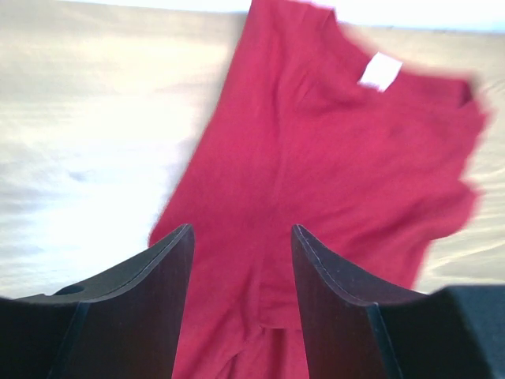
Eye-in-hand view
Input: Output the position of the white neck label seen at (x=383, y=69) minus the position of the fingertips, along camera axes x right, y forward, z up, in inches.
Output: 5.0, 5.5, 5.3
